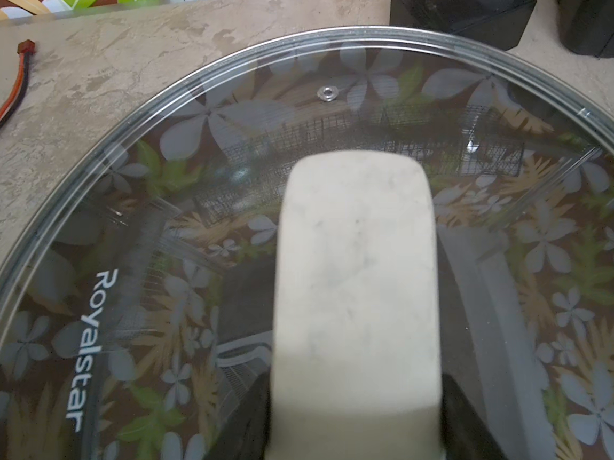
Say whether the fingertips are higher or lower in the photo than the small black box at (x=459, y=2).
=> lower
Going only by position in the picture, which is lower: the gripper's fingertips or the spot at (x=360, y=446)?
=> the spot at (x=360, y=446)
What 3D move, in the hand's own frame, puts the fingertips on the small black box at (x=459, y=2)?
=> 3.3 inches to the right, 3.4 inches up, 10.5 inches forward
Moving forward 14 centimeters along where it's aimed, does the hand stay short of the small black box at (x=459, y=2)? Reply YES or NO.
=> YES
